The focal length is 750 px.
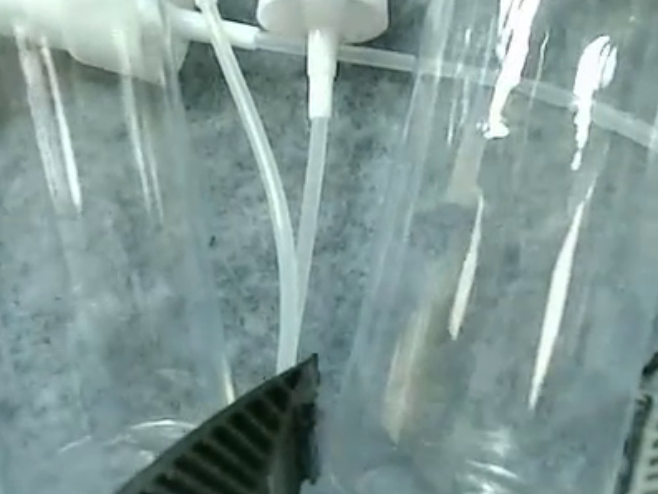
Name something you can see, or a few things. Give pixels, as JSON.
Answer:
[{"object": "capless clear bottle", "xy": [536, 224]}]

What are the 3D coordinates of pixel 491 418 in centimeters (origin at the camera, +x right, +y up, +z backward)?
(2.8, -3.0, -12.7)

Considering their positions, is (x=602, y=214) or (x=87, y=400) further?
(x=87, y=400)

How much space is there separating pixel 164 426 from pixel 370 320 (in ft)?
0.15

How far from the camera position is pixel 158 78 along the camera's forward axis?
0.15 m

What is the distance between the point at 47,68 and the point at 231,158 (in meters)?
0.05

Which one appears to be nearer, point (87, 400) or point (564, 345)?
point (564, 345)

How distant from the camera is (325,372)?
0.14m

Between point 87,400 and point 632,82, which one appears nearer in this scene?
point 632,82

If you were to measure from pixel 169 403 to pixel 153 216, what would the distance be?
38 millimetres

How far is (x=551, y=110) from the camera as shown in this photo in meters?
0.13

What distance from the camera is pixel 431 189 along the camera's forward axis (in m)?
0.14

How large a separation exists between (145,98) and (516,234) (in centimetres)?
7.9

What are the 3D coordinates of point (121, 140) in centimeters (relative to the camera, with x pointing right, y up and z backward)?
(-4.2, 2.2, -15.5)

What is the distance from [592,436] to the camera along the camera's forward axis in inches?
4.79

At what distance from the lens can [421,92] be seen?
0.460 feet

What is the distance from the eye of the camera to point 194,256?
0.15m

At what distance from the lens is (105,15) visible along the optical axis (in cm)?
13.8
